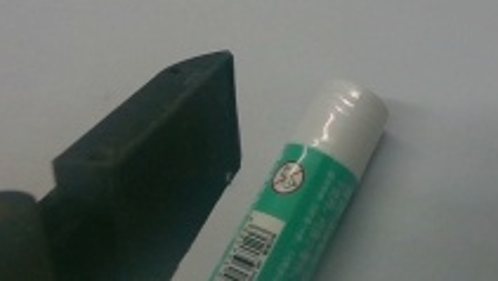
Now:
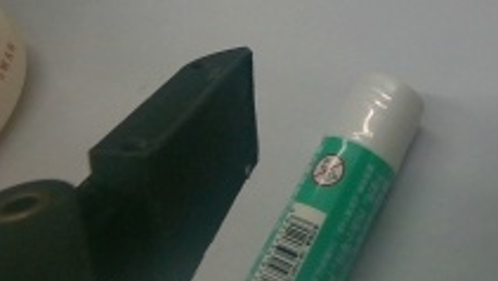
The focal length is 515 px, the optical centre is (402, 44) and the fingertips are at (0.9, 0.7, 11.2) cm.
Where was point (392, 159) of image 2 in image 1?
[354, 165]
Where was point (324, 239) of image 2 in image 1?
[282, 248]
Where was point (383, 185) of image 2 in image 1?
[345, 192]
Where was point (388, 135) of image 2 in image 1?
[349, 142]
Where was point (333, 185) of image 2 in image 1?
[293, 192]
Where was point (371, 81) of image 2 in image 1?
[334, 87]
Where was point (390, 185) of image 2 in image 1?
[353, 192]
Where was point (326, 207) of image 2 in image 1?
[284, 215]
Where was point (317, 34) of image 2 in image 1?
[284, 41]
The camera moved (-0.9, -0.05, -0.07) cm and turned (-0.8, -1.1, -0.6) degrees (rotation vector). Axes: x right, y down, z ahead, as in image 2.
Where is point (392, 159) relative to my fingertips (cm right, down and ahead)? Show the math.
In image 1: (354, 165)
Lens distortion: small
With the camera's turn undone = (354, 165) rotated by (0.8, 1.1, 0.6) degrees = (363, 157)
Shift in x = 363 - 392 = -29 px
Pixels from centre = 363 - 402 = -39 px
Depth = (focal length · move right - pixels from centre · move ahead) / shift = (515 · (-0.9) - (-39) · (-0.07)) / (-29) = (-463.5 - 2.73) / (-29) = -466.23 / (-29) = 16.1 cm
Right of the camera = (x - centre x) · depth / focal length = (392 - 402) · 16.1 / 515 = -0.3 cm
Down from the camera = (y - centre y) · depth / focal length = (159 - 44) · 16.1 / 515 = 3.6 cm
Offset = (right, down, depth) - fingertips = (-0.3, 3.6, 16.1) - (0.9, 0.7, 11.2) = (-1.2, 2.9, 4.9) cm
Is that point where the fingertips would close? no
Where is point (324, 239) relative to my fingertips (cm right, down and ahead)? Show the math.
In image 1: (282, 248)
Lens distortion: small
With the camera's turn undone = (282, 248) rotated by (0.8, 1.1, 0.6) degrees = (291, 238)
Shift in x = 291 - 324 = -33 px
Pixels from centre = 291 - 402 = -111 px
Depth = (focal length · move right - pixels from centre · move ahead) / shift = (515 · (-0.9) - (-111) · (-0.07)) / (-33) = (-463.5 - 7.77) / (-33) = -471.27 / (-33) = 14.3 cm
Right of the camera = (x - centre x) · depth / focal length = (324 - 402) · 14.3 / 515 = -2.2 cm
Down from the camera = (y - centre y) · depth / focal length = (239 - 44) · 14.3 / 515 = 5.4 cm
Offset = (right, down, depth) - fingertips = (-2.2, 5.4, 14.3) - (0.9, 0.7, 11.2) = (-3.1, 4.7, 3.1) cm
Is that point where the fingertips would close? no
